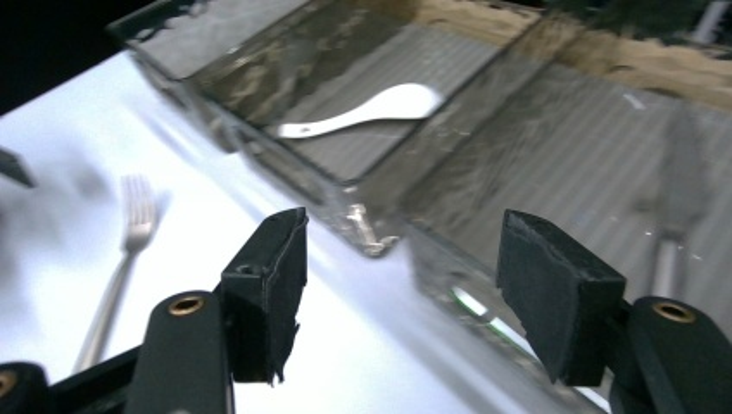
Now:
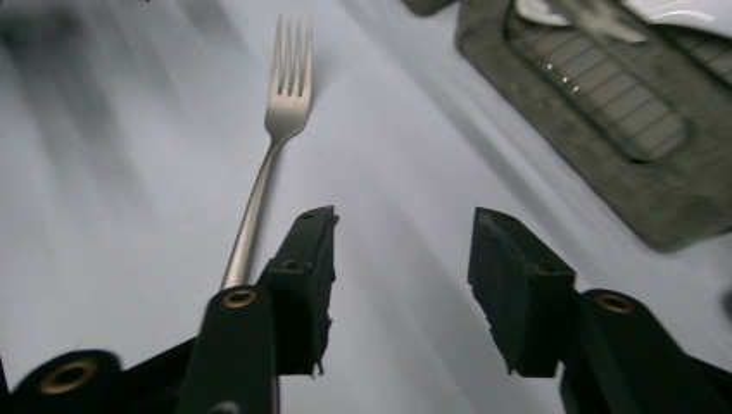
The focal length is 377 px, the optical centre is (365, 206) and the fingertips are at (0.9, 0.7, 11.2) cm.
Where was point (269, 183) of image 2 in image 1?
[122, 285]
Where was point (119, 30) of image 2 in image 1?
[26, 206]
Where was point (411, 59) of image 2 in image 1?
[222, 181]
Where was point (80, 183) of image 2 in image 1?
out of view
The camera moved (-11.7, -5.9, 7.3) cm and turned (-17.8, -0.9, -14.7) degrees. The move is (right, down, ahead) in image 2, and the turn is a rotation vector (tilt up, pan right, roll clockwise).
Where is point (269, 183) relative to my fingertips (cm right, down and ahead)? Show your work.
In image 1: (122, 285)
Lens distortion: small
With the camera's turn undone = (122, 285) rotated by (17.8, 0.9, 14.7) degrees = (131, 104)
Shift in x = 131 − 269 = -138 px
Pixels from centre = 131 − 365 = -234 px
Depth = (focal length × move right − pixels from centre × move ahead) / shift = (377 × (-11.7) − (-234) × 7.3) / (-138) = (-4410.9 − (-1708.2)) / (-138) = -2702.7 / (-138) = 19.6 cm
Right of the camera = (x − centre x) × depth / focal length = (269 − 365) × 19.6 / 377 = -5.0 cm
Down from the camera = (y − centre y) × depth / focal length = (183 − 206) × 19.6 / 377 = -1.2 cm
Offset = (right, down, depth) − fingertips = (-5.0, -1.2, 19.6) − (0.9, 0.7, 11.2) = (-5.9, -1.9, 8.4) cm
Would closing now pinch that exact spot? no
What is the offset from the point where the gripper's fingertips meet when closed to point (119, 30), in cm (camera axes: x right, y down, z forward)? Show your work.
In image 1: (26, 206)
Lens distortion: small
With the camera's turn undone = (26, 206) rotated by (17.8, 0.9, 14.7) degrees = (35, -7)
Shift in x = 35 − 119 = -84 px
Pixels from centre = 35 − 365 = -330 px
Depth = (focal length × move right − pixels from centre × move ahead) / shift = (377 × (-11.7) − (-330) × 7.3) / (-84) = (-4410.9 − (-2409)) / (-84) = -2001.9 / (-84) = 23.8 cm
Right of the camera ≈ -15.7 cm
Down from the camera ≈ -11.3 cm
Offset = (right, down, depth) − fingertips = (-15.7, -11.3, 23.8) − (0.9, 0.7, 11.2) = (-16.6, -12.0, 12.6) cm
Would closing now pinch that exact spot? no
